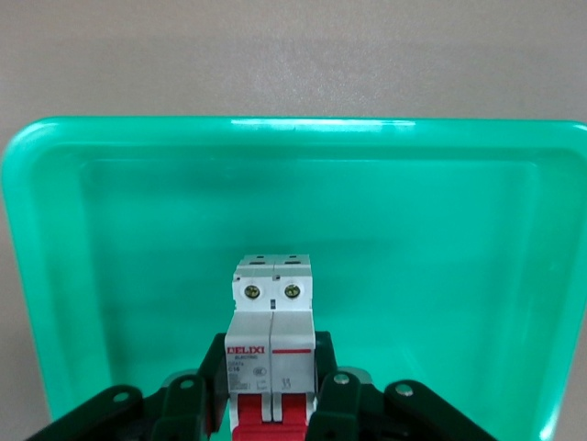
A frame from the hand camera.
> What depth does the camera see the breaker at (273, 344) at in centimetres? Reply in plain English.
14.0 centimetres, roughly.
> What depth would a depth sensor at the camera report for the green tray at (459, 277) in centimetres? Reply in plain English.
Approximately 23.9 centimetres.
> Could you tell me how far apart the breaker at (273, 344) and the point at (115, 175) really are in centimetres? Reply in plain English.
My estimate is 14.2 centimetres.
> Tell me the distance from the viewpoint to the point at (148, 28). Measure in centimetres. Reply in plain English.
Approximately 19.0 centimetres.
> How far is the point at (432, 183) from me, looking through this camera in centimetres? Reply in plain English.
Somewhere near 22.0 centimetres.
